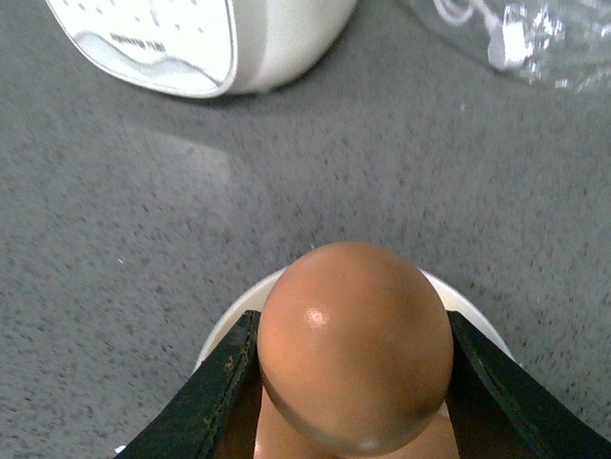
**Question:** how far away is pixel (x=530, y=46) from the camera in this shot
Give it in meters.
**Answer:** 0.305 meters

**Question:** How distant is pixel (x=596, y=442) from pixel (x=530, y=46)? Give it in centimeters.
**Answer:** 32.0 centimeters

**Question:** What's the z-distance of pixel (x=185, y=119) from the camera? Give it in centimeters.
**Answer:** 31.2 centimeters

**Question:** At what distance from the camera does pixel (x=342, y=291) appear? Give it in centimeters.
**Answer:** 7.8 centimeters

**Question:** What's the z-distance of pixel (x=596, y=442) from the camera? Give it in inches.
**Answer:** 2.4 inches

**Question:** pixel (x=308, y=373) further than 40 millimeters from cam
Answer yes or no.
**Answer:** yes

